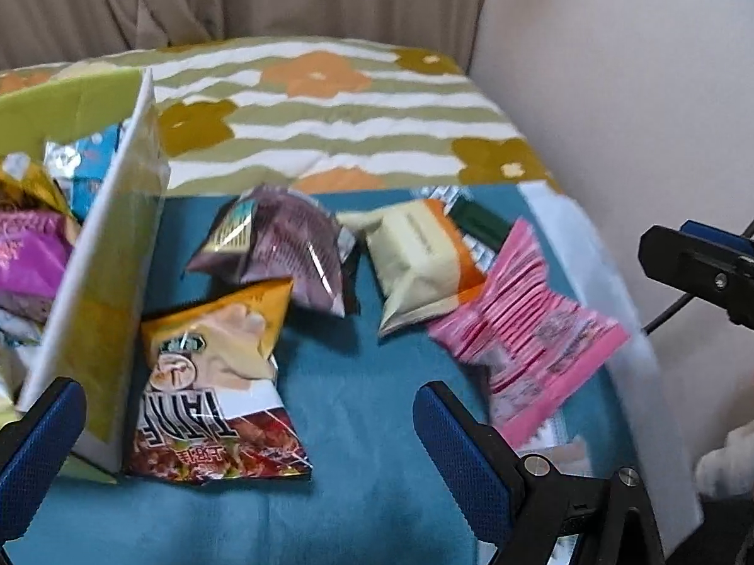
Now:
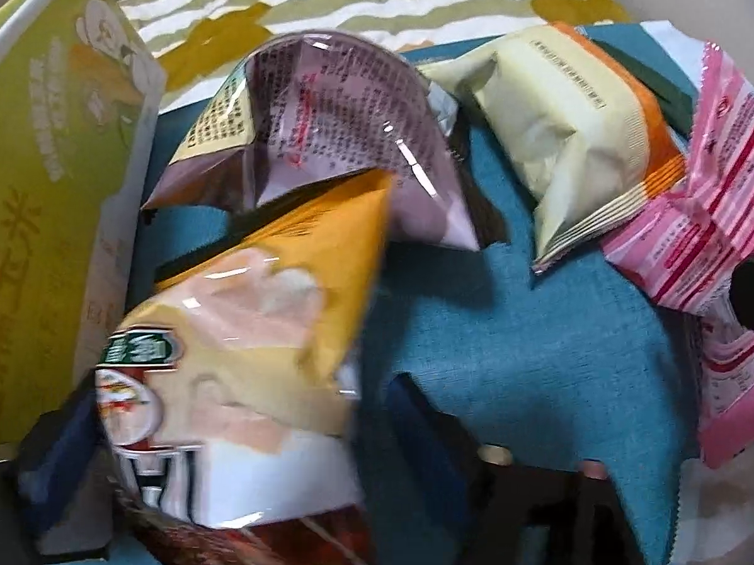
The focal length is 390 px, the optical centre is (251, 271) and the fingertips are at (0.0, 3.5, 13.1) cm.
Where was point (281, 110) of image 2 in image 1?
[263, 235]
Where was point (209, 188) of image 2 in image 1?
[221, 268]
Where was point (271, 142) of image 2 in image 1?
[254, 251]
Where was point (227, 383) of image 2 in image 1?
[225, 360]
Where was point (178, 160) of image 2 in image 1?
[207, 249]
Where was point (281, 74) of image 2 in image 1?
[267, 217]
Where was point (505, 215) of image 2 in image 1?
[362, 303]
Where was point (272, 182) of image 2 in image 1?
[250, 271]
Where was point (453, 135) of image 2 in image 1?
[347, 260]
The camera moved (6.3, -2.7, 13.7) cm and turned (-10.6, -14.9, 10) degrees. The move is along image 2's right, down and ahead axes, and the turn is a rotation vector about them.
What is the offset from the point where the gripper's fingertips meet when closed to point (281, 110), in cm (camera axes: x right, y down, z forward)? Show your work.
Same point in image 1: (263, 235)
Lens distortion: small
With the camera's turn undone = (263, 235) rotated by (10.6, 14.9, -10) degrees = (356, 146)
Shift in x = 356 - 281 = 75 px
Pixels from centre = 356 - 251 = 105 px
Depth = (focal length * move right - pixels from centre * move ahead) / shift = (390 * 6.3 - 105 * 13.7) / 75 = (2457 - 1438.5) / 75 = 1018.5 / 75 = 13.6 cm
Right of the camera ≈ 1.1 cm
Down from the camera ≈ -6.0 cm
From the fingertips = (right, down, depth) - fingertips = (1.1, -6.0, 13.6) - (0.0, 3.5, 13.1) = (1.1, -9.5, 0.5) cm
Between the fingers? no
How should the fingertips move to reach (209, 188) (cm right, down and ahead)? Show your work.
Same point in image 1: (221, 268)
Lens distortion: small
With the camera's turn undone = (221, 268) rotated by (10.6, 14.9, -10) degrees = (317, 191)
Shift in x = 317 - 209 = 108 px
Pixels from centre = 317 - 251 = 66 px
Depth = (focal length * move right - pixels from centre * move ahead) / shift = (390 * 6.3 - 66 * 13.7) / 108 = (2457 - 904.2) / 108 = 1552.8 / 108 = 14.4 cm
Right of the camera = (x - centre x) * depth / focal length = (209 - 251) * 14.4 / 390 = -1.6 cm
Down from the camera = (y - centre y) * depth / focal length = (188 - 271) * 14.4 / 390 = -3.1 cm
From the fingertips = (right, down, depth) - fingertips = (-1.6, -3.1, 14.4) - (0.0, 3.5, 13.1) = (-1.6, -6.6, 1.3) cm
Between the fingers? no
